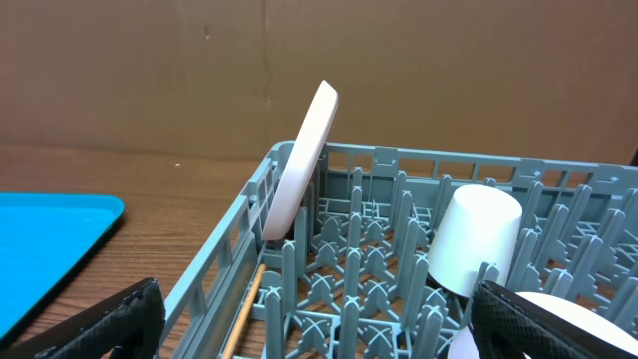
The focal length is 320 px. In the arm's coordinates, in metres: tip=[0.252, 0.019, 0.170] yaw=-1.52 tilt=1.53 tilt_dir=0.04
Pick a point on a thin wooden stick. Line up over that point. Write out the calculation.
Thin wooden stick: at (233, 339)
Where the gripper would land: below the image
Gap right in the image ~ -0.062 m
Gap up in the image ~ 0.104 m
Image right, in the arm's axes = (cos(yaw), sin(yaw)) = (cos(-1.52), sin(-1.52)) = (0.051, -0.999)
Image up, in the arm's axes = (-sin(yaw), cos(yaw)) = (0.999, 0.051)
Move = gap right * image right + gap up * image up = -0.062 * (0.051, -0.999) + 0.104 * (0.999, 0.051) = (0.101, 0.067) m
New position = tip + move = (0.252, 0.019) + (0.101, 0.067) = (0.353, 0.086) m
Distance to move = sqrt(0.101**2 + 0.067**2) = 0.121 m
Already lined up (within 0.02 m)? 0.121 >= 0.02, so no
